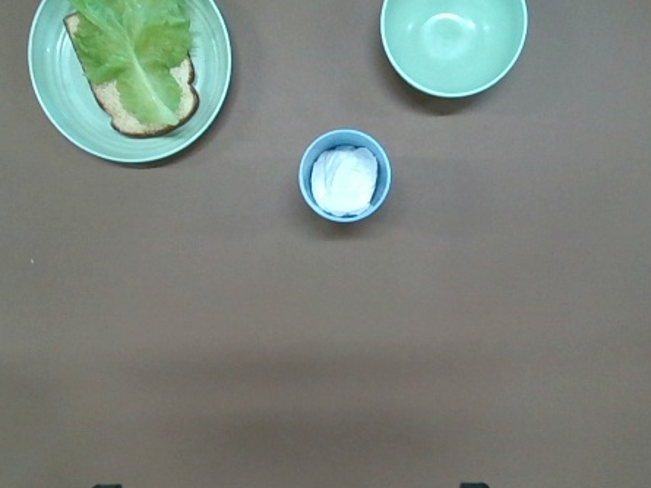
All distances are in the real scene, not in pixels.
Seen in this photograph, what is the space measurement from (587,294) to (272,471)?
389 millimetres

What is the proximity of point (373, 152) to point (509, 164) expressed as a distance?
161mm

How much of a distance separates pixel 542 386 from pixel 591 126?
10.95 inches

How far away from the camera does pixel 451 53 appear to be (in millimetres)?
578

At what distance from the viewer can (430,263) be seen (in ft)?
1.955

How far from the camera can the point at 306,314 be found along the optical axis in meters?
0.600

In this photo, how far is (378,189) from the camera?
1.758 ft

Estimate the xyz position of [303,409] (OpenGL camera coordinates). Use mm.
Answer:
(-24, -180, -603)

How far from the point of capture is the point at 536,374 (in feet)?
1.966

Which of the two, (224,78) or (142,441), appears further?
(142,441)

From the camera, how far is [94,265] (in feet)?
1.969

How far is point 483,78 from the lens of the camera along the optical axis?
0.555 metres

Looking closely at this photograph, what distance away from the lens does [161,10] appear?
0.553m

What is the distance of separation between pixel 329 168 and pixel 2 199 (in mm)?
348

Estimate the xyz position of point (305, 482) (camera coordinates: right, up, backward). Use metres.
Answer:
(-0.023, -0.263, -0.607)

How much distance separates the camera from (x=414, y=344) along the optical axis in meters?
0.599

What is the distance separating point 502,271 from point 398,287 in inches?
4.36

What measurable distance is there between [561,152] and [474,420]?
0.297 metres

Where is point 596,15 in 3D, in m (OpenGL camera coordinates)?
(0.274, 0.231, -0.584)
